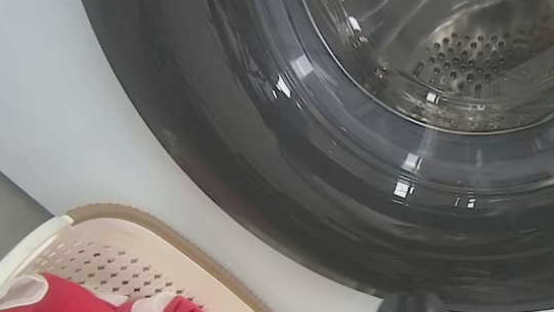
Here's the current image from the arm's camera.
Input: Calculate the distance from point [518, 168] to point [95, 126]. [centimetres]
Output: approximately 36.3 centimetres
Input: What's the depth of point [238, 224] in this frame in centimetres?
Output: approximately 44.7 centimetres
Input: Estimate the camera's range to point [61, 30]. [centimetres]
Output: approximately 44.9 centimetres
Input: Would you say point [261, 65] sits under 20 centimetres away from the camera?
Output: no
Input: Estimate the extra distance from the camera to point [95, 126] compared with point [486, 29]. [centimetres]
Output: approximately 11.4 centimetres
